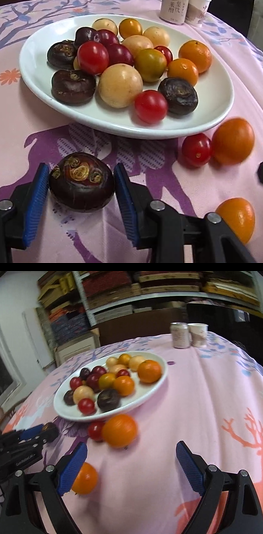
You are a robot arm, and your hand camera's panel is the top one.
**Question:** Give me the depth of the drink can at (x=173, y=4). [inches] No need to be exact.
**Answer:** Close to 15 inches.

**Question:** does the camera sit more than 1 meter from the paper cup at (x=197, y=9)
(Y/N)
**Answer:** N

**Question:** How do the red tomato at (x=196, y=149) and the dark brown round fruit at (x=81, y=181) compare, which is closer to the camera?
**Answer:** Should be the dark brown round fruit.

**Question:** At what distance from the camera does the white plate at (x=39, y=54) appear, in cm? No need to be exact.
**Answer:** The depth is 20 centimeters.

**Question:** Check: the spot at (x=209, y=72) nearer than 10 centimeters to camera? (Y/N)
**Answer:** N

